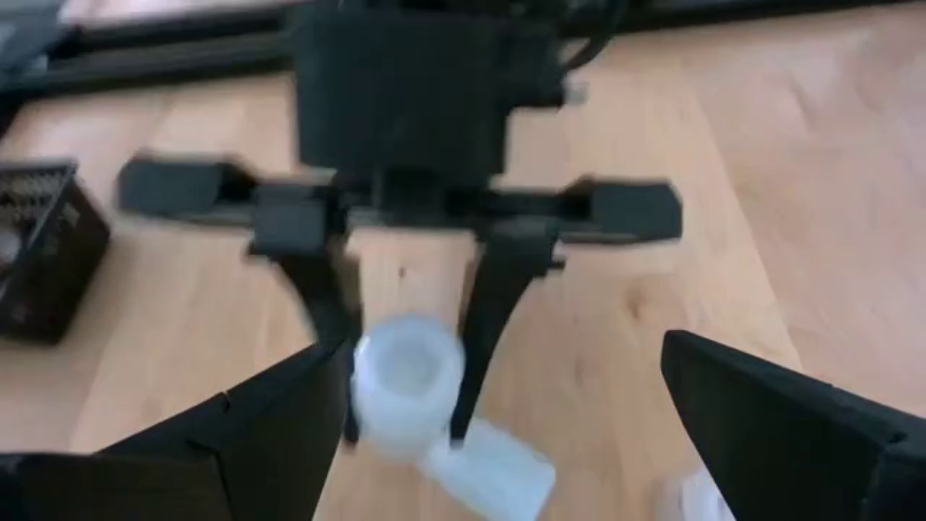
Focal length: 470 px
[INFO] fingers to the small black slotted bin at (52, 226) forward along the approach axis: 156 millimeters.
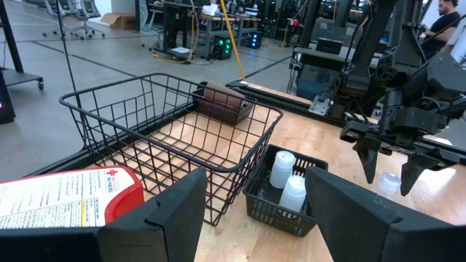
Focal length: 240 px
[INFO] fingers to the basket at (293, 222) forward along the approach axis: 164 millimeters.
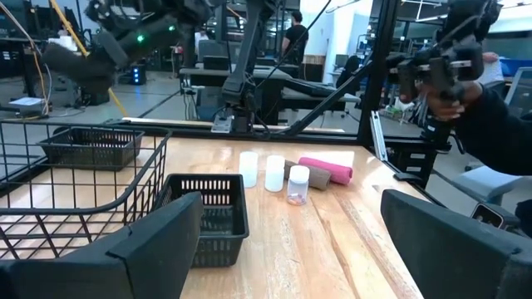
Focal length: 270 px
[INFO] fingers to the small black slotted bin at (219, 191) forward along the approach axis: 279 millimeters.
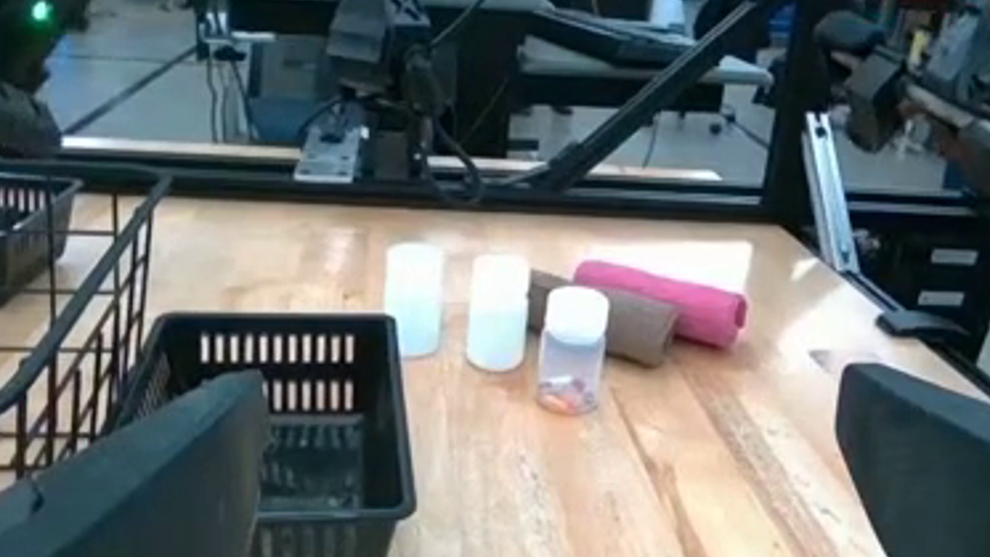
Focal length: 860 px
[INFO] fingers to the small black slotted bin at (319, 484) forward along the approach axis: 231 millimeters.
